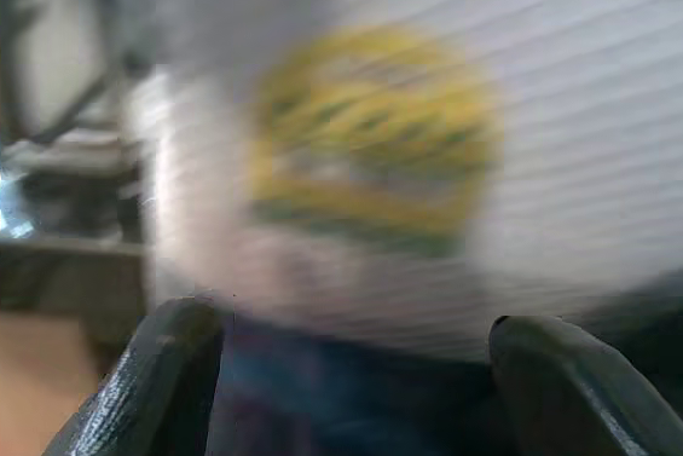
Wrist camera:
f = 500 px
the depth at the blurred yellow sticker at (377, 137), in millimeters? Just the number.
166
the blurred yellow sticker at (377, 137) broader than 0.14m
No.
